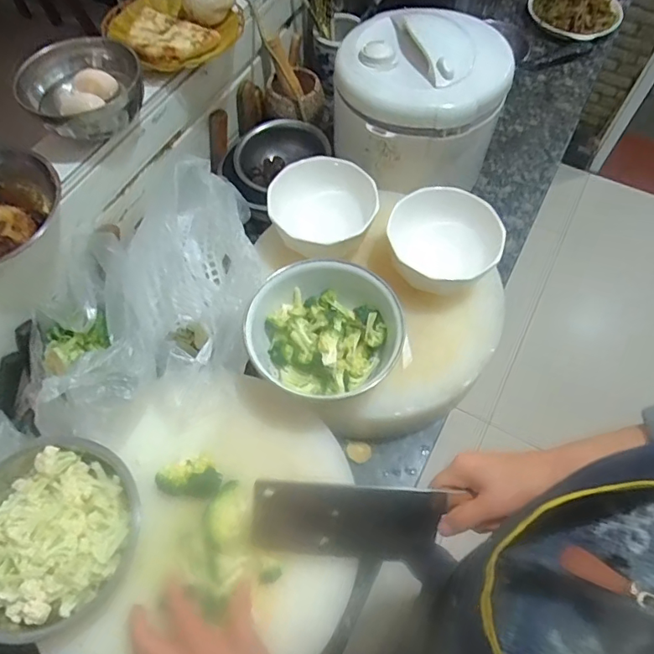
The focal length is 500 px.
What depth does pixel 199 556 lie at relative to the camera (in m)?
0.536

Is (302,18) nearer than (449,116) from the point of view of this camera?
No

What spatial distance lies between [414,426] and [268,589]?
11.51 inches

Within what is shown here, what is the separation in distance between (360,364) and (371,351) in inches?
1.14

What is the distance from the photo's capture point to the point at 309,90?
0.924m

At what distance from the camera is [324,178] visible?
2.410ft

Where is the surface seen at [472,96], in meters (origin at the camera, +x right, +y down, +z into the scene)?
(0.201, -0.318, 0.699)

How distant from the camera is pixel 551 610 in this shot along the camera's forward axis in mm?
260

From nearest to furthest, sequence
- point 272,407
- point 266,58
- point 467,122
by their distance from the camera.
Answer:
1. point 272,407
2. point 467,122
3. point 266,58

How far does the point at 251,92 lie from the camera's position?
2.950 ft

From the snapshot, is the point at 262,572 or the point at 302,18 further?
the point at 302,18

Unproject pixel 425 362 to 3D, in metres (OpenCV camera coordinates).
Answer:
(0.131, 0.048, 0.672)

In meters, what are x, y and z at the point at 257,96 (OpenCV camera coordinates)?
(-0.125, -0.419, 0.914)

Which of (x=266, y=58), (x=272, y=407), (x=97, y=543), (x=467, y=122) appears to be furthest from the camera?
(x=266, y=58)

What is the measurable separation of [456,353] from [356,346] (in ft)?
0.462

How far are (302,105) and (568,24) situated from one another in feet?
2.316

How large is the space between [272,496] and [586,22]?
1.248 meters

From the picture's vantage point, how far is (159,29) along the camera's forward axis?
2.405ft

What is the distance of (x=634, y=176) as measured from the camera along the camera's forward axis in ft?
6.605

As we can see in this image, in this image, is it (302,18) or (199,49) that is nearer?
(199,49)

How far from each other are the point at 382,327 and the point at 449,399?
0.408ft

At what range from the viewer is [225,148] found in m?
0.895

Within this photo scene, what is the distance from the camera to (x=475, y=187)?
3.078ft
